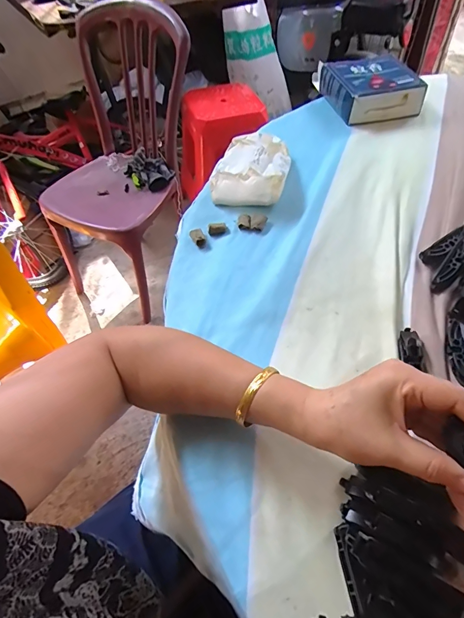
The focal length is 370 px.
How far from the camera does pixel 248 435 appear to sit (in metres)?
0.33

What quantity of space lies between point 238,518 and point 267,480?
38mm

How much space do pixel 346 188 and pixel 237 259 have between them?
212mm

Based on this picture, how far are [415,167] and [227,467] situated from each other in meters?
0.53

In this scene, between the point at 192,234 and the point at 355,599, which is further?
the point at 192,234

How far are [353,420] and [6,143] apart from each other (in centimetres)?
199.1

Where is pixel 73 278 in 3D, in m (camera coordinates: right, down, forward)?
(-0.697, -0.136, 1.646)

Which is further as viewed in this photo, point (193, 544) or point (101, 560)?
point (193, 544)

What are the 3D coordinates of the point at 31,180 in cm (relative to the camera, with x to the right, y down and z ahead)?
(-100.3, -64.4, 187.9)

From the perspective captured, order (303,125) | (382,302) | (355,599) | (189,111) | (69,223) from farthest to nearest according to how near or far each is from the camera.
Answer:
(189,111) → (69,223) → (303,125) → (382,302) → (355,599)

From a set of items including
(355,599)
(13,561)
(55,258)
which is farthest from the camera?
(55,258)

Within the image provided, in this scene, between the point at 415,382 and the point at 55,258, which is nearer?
the point at 415,382

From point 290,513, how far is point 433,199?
0.47 meters

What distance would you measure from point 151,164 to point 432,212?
99.9 centimetres

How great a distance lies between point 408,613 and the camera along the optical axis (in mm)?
242

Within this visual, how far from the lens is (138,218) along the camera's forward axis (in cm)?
122.0

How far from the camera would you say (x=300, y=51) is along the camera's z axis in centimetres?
221.7

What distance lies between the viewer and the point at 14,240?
158.1 centimetres

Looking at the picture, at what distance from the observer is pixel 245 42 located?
1990mm

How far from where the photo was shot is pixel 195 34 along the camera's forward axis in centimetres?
241.6

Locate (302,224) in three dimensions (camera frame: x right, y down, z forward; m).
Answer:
(0.096, -0.115, 0.508)

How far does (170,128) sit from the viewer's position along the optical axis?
47.92 inches

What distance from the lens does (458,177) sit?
1.844ft
